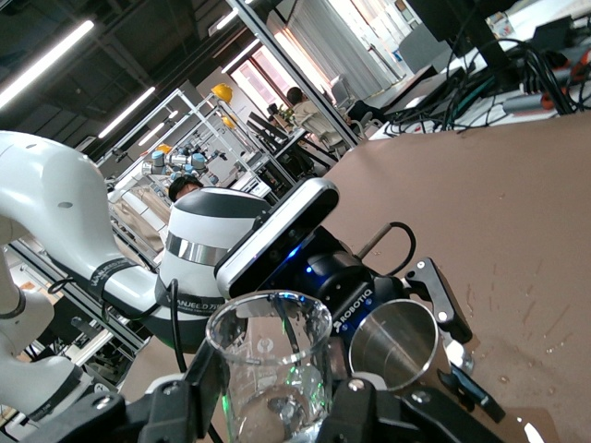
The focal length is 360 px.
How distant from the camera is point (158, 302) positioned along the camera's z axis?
36.0cm

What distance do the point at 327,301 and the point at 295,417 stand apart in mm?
144

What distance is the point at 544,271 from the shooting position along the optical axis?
0.359 meters

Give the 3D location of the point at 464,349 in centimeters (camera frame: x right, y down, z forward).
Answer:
(9.6, 7.3, 20.4)

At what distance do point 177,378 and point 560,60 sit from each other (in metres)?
0.791

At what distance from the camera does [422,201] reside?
65.9cm

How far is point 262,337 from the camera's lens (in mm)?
167

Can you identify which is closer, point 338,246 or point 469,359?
point 469,359

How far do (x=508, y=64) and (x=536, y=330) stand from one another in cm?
65.6

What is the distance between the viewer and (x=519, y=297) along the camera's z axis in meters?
0.356

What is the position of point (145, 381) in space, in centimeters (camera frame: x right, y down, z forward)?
(-43.3, 45.2, 100.9)

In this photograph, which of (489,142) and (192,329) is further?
(489,142)

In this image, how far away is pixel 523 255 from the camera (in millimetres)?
393

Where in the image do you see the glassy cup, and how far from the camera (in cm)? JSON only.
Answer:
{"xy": [271, 365], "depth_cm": 12.8}

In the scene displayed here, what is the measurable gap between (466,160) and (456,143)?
10.6 centimetres

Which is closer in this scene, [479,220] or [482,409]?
[482,409]

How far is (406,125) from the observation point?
3.640ft

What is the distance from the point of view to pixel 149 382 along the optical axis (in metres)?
0.974
